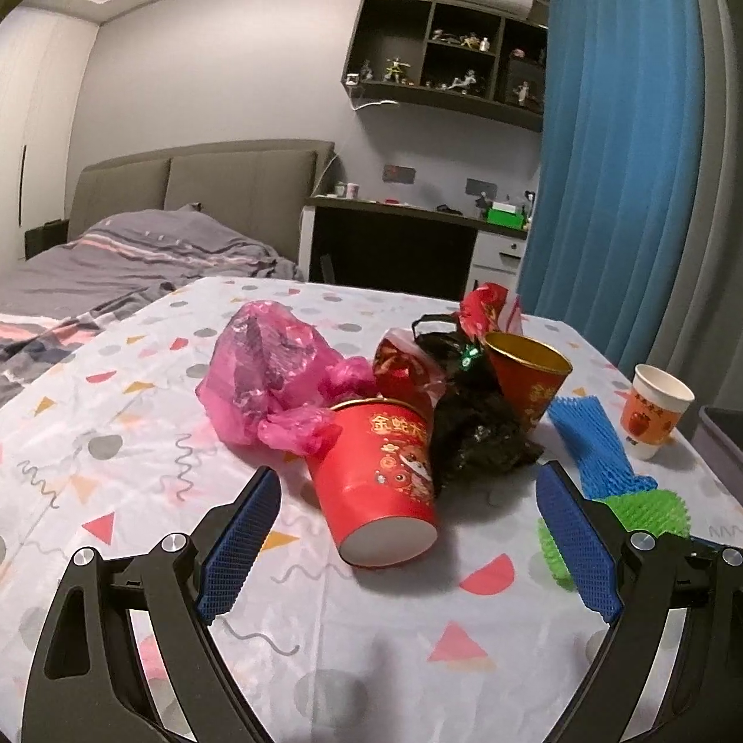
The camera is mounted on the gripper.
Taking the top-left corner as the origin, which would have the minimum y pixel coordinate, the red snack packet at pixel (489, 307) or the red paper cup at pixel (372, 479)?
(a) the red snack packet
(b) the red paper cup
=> a
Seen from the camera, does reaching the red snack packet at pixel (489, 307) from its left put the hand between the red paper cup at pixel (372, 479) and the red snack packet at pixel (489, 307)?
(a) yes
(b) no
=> a
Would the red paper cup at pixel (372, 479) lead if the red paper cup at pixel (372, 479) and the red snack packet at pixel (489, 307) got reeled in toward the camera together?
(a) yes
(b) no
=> a
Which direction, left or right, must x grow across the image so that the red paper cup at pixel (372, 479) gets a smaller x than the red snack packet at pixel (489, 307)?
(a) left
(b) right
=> b
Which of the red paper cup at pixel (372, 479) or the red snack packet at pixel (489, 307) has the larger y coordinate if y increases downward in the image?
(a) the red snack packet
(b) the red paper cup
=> b
